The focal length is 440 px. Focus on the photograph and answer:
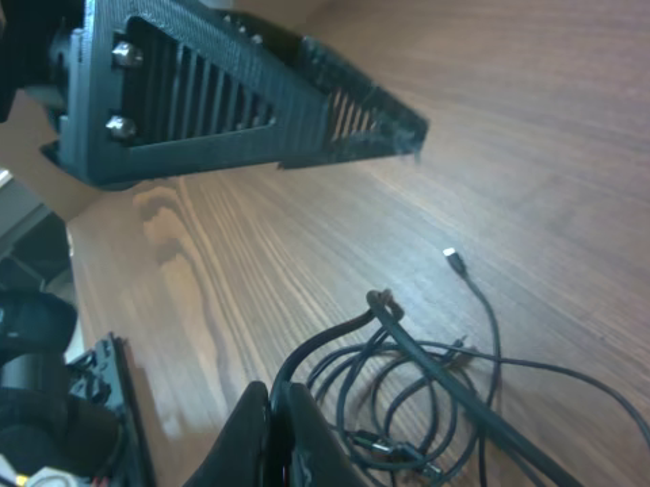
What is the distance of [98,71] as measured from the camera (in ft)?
0.395

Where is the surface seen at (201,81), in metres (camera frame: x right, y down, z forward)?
(-0.036, -0.047, 0.124)

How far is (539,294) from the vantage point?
345 millimetres

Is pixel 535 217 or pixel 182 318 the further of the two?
pixel 182 318

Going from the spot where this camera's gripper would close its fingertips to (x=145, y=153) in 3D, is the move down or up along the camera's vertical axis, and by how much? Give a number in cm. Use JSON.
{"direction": "up", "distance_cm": 6.2}

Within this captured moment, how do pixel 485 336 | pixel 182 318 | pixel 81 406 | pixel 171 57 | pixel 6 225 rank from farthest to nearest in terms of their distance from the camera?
pixel 6 225, pixel 182 318, pixel 81 406, pixel 485 336, pixel 171 57

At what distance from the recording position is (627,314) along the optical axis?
1.029 feet

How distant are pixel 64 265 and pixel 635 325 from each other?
257.4cm

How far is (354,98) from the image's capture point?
0.676 ft

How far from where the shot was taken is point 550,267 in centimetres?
35.5

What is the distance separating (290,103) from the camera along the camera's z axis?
4.50 inches

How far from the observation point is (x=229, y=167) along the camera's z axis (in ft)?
0.407

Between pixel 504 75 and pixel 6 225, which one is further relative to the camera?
pixel 6 225

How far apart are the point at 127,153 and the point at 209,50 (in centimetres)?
3.9

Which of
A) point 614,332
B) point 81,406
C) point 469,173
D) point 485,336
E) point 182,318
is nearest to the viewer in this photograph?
point 614,332

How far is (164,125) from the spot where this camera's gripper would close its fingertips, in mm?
89

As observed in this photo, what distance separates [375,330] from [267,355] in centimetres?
10.9

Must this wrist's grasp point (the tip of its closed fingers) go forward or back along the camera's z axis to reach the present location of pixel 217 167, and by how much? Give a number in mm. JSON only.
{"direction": "forward", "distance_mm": 30}

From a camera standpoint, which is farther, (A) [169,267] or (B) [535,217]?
(A) [169,267]

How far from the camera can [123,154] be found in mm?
127

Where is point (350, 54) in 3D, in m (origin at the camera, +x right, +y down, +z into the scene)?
(0.037, -0.293, 0.686)

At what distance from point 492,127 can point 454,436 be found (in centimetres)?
30.6

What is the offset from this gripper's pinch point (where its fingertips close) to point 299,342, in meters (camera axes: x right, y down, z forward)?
(-0.014, 0.058, 0.316)

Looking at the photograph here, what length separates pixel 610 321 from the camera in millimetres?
315

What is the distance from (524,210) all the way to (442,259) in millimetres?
80

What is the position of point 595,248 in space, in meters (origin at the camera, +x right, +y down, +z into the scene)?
(0.201, 0.004, 0.349)

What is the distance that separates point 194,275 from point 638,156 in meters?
0.457
